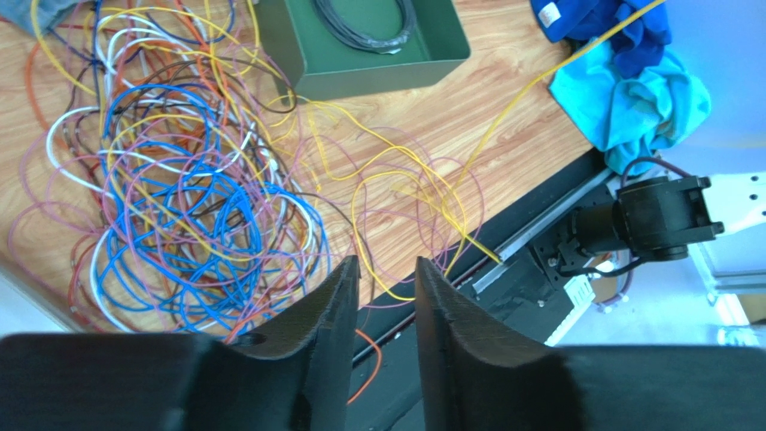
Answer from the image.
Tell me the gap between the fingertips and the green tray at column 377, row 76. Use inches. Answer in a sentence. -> The Euclidean distance from the gripper fingertips to the green tray at column 377, row 76 is 10.2 inches.
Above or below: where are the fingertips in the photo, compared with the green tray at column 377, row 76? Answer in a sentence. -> In the photo, the fingertips are below the green tray at column 377, row 76.
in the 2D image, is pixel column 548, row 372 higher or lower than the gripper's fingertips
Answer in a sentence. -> Pixel column 548, row 372 is lower in the 2D image.
